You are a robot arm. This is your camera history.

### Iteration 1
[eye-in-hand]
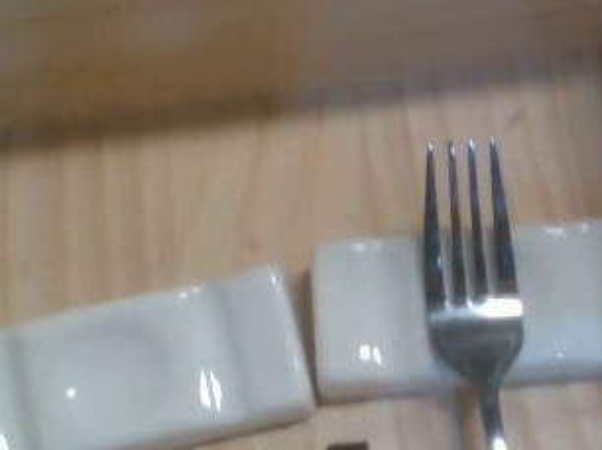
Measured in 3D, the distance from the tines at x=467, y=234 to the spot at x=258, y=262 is 66 mm.
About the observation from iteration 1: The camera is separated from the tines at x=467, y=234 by 336 mm.

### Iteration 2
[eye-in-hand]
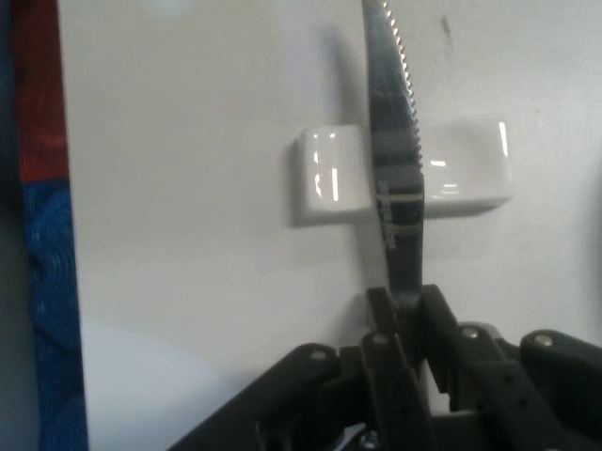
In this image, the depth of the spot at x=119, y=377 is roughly 211 mm.

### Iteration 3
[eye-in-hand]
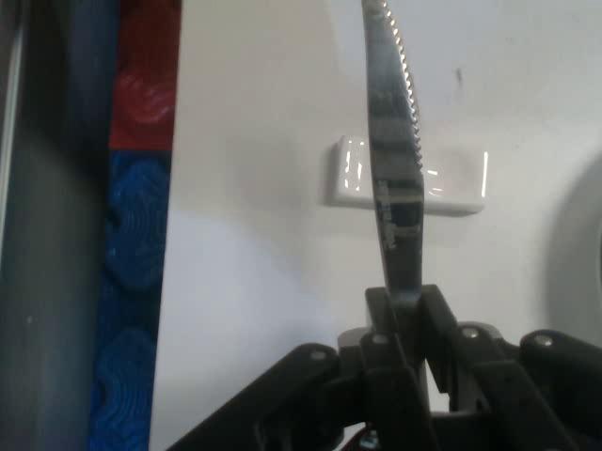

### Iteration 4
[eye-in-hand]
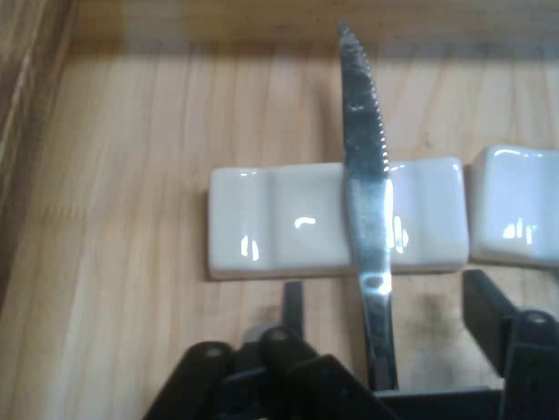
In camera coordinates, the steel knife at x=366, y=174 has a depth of 218 mm.
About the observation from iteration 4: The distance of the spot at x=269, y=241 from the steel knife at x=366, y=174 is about 47 mm.
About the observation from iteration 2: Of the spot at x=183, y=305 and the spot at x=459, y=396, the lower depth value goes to the spot at x=459, y=396.
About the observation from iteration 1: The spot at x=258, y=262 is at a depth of 363 mm.
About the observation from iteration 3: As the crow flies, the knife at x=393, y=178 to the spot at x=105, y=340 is 438 mm.
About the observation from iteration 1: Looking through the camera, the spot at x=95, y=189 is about 378 mm away.
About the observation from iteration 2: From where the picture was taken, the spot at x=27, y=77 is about 445 mm away.
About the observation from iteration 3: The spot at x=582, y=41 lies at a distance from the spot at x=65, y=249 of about 427 mm.
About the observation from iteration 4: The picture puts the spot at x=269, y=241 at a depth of 217 mm.
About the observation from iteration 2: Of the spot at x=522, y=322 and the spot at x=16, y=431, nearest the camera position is the spot at x=522, y=322.
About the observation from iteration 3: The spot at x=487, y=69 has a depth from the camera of 298 mm.
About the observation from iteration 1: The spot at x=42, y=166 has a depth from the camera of 383 mm.
